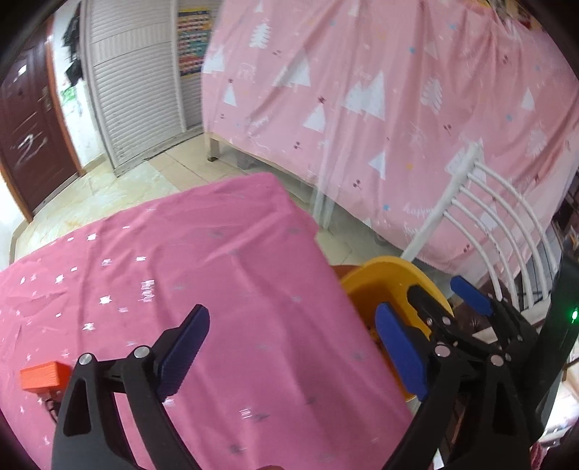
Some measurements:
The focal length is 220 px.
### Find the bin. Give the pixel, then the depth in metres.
(383, 278), 0.383 m

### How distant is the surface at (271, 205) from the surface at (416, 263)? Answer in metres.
1.145

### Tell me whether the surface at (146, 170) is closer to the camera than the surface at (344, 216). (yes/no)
no

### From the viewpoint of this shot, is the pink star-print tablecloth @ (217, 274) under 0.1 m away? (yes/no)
no

